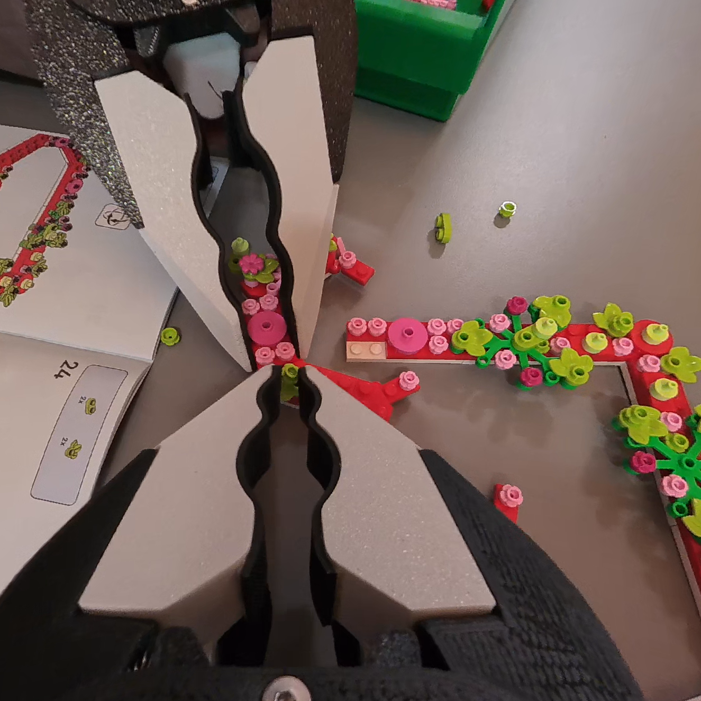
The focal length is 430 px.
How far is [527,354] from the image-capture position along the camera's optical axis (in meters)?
0.180

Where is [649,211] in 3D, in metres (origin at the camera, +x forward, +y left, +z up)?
(0.248, -0.145, 0.065)

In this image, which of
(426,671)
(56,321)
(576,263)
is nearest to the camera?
(426,671)

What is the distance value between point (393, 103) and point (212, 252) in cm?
17.5

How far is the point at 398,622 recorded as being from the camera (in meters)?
0.060

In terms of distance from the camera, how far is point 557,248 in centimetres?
22.8

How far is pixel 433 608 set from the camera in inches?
2.43

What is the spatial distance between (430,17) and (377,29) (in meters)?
0.025

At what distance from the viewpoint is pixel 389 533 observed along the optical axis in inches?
2.92

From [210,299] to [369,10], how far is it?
0.163 m

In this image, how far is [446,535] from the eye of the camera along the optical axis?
75 millimetres

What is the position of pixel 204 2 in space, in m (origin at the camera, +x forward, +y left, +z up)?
(0.128, 0.042, 0.095)

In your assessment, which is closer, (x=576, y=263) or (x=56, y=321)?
(x=56, y=321)

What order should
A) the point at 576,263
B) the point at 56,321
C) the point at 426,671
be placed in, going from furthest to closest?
1. the point at 576,263
2. the point at 56,321
3. the point at 426,671

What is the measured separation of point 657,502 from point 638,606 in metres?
0.039

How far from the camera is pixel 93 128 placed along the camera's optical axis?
0.129m

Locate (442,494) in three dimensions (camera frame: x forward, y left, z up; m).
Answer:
(0.085, -0.018, -0.029)

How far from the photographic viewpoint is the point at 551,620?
0.062m

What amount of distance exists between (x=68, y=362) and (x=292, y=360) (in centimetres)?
9.1

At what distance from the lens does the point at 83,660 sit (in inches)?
1.89

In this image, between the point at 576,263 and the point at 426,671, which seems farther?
the point at 576,263

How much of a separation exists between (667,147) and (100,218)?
303 millimetres
